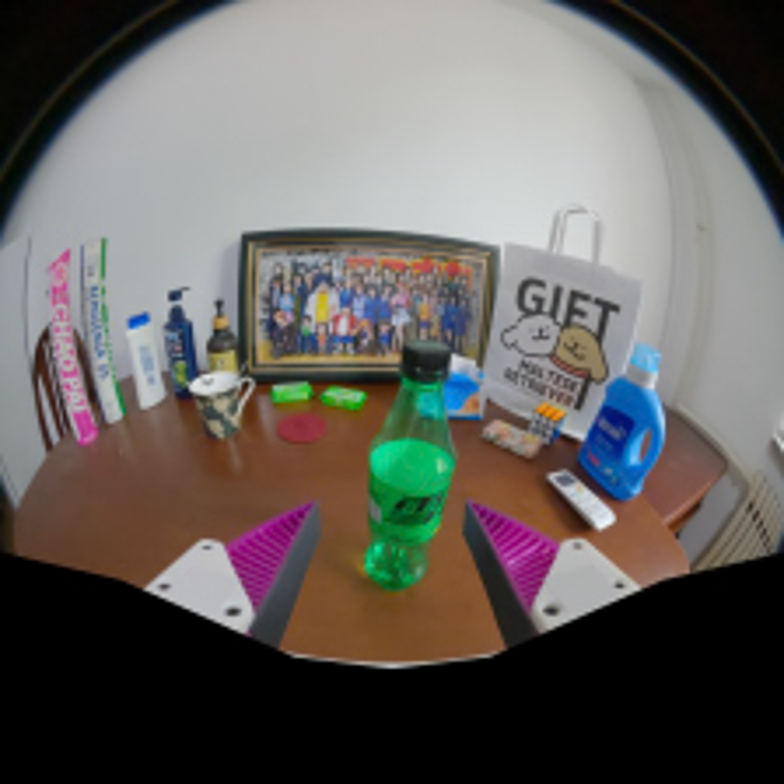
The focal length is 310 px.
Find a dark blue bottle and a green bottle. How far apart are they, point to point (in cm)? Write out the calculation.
Dark blue bottle: pixel (176, 334), depth ~ 50.7 cm
Green bottle: pixel (411, 460), depth ~ 19.7 cm
Offset in the image plane ~ 48.5 cm
Depth offset = 50.7 - 19.7 = 31.0 cm
Total distance = sqrt(offset in the image plane**2 + depth offset**2) = sqrt(48.5**2 + 31.0**2) = 57.6 cm
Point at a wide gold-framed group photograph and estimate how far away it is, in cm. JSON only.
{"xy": [313, 302], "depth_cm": 65.3}
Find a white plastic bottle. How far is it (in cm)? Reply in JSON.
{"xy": [141, 334], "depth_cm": 46.7}
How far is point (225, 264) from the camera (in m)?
0.628
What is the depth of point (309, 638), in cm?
20.3
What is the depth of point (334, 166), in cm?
57.8
